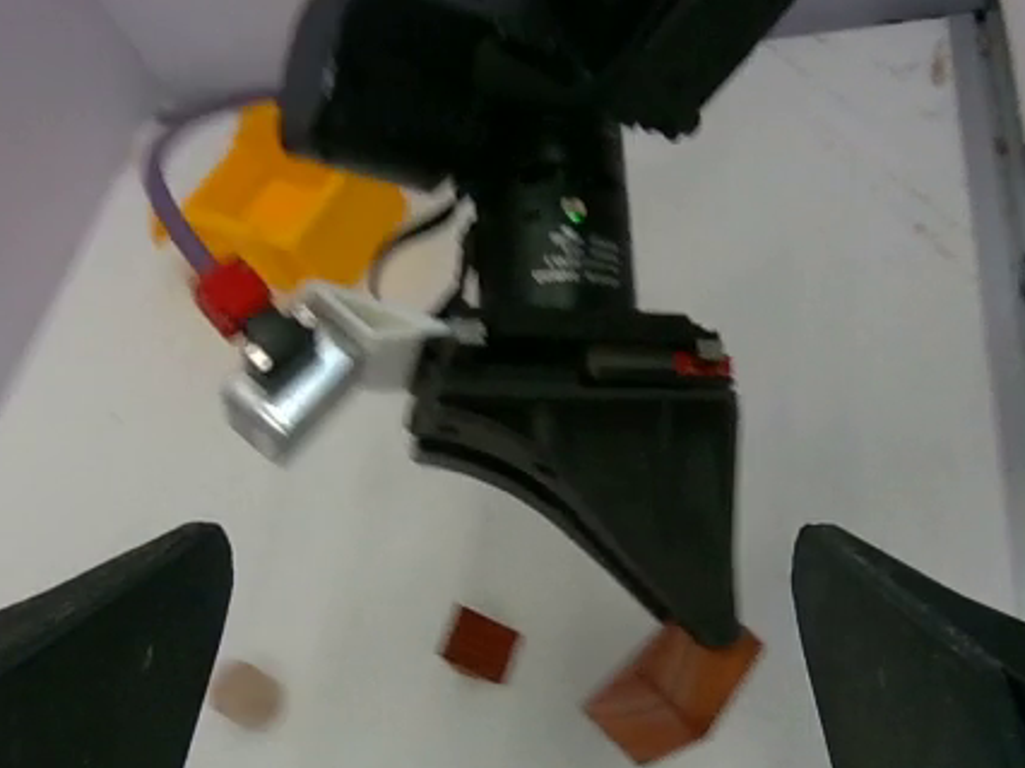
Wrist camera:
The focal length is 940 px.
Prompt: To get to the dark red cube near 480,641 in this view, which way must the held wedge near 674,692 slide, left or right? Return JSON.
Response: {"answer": "left"}

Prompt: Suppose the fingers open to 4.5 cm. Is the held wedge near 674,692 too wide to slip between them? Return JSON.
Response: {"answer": false}

